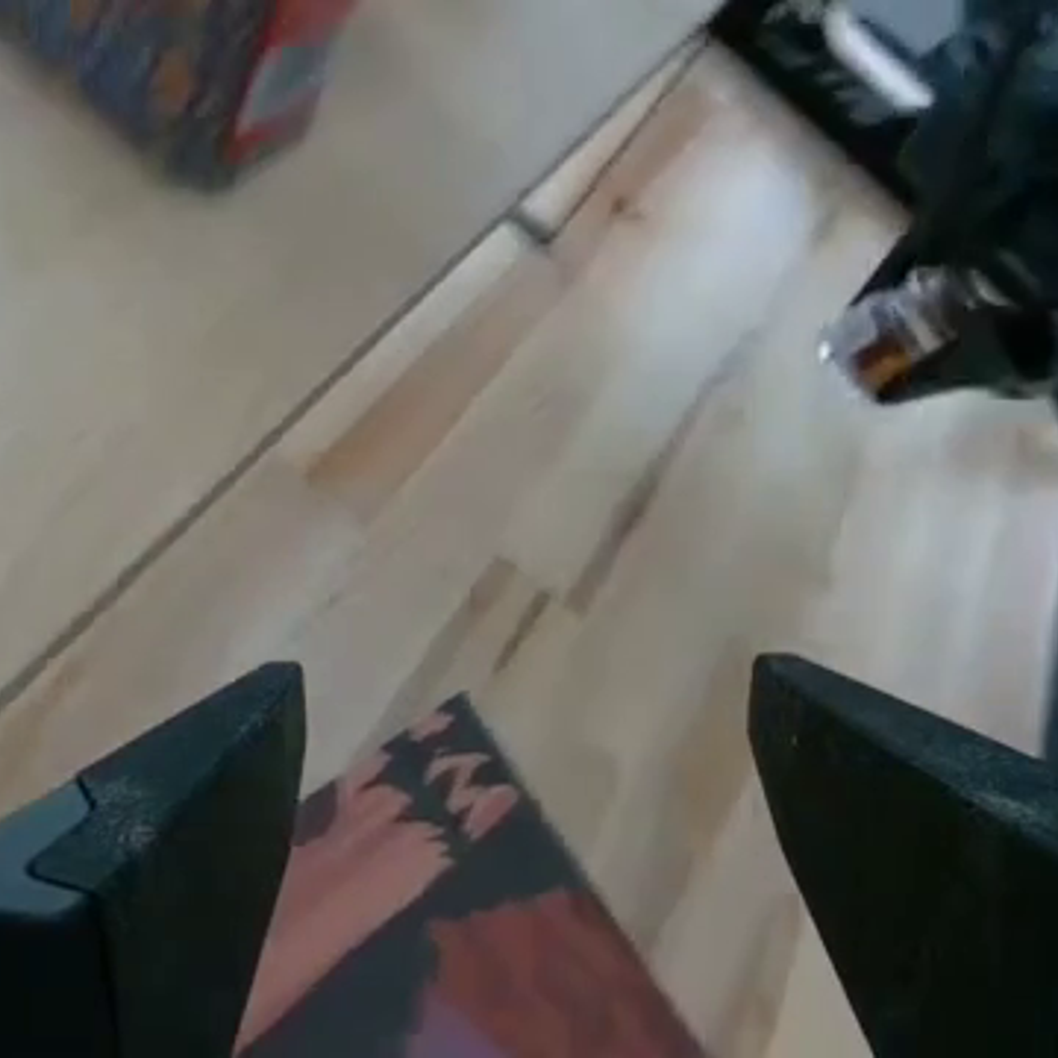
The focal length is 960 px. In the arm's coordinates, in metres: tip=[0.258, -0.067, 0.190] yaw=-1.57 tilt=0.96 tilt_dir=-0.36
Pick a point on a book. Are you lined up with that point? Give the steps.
Book: at (454, 912)
Going straight down, the gripper lands at: (341, 811)
Offset right in the image ≈ 0.091 m
Offset up in the image ≈ 0.009 m (as if seen from straight overhead; perspective puts the point's pixel below the landing spot)
Image right, in the arm's axes = (cos(yaw), sin(yaw)) = (cos(-1.57), sin(-1.57)) = (0.001, -1.000)
Image up, in the arm's axes = (-sin(yaw), cos(yaw)) = (1.000, 0.001)
Move = offset right × image right + offset up × image up = 0.091 × (0.001, -1.000) + 0.009 × (1.000, 0.001) = (0.009, -0.091) m
Goal = tip + move = (0.258, -0.067) + (0.009, -0.091) = (0.267, -0.158) m
Length of the move = √(0.009² + (-0.091)²) = 0.091 m
Lined up (within 0.02 m)? 0.091 ≥ 0.02, so no
